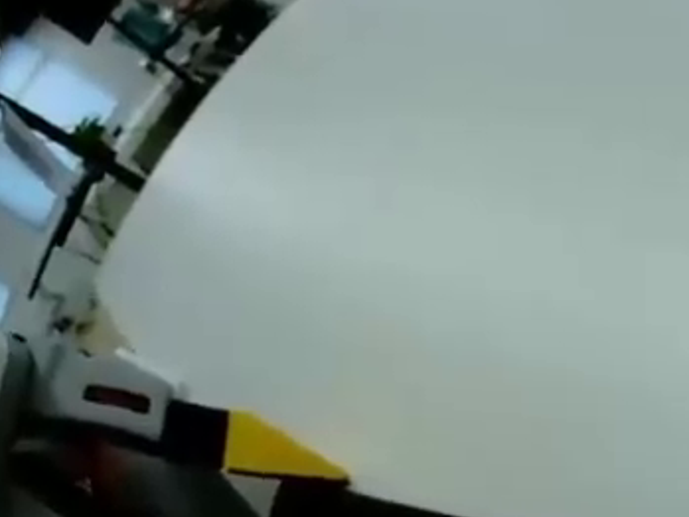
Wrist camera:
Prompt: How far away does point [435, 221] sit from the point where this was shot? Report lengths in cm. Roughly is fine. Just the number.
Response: 19

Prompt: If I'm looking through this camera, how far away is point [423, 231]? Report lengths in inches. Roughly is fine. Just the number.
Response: 8

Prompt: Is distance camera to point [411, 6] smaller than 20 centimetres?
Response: No

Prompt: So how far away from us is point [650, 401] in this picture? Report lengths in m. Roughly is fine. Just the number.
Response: 0.09

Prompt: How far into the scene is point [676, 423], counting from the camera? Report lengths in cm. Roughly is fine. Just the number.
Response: 9

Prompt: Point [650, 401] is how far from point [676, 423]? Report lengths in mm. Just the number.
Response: 11

